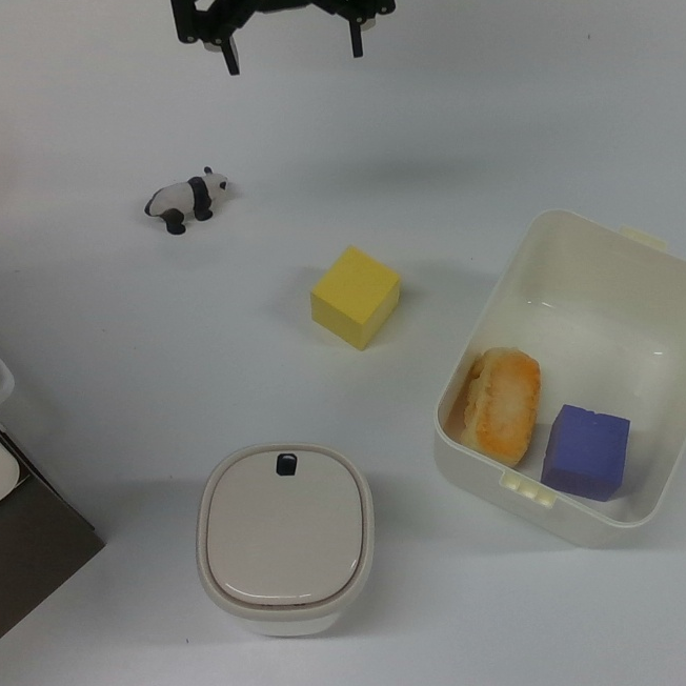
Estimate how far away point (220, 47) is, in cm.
67.6
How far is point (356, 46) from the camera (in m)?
0.690
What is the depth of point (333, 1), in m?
0.632
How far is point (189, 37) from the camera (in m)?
0.653
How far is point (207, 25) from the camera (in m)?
0.656
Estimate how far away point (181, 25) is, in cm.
64.2
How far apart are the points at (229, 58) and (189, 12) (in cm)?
5.7
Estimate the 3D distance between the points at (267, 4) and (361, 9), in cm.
6.6
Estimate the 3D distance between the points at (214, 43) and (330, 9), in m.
0.089
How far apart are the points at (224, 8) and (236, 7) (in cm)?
1.9
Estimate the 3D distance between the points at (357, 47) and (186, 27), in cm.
12.4
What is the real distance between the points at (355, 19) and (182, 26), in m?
0.119
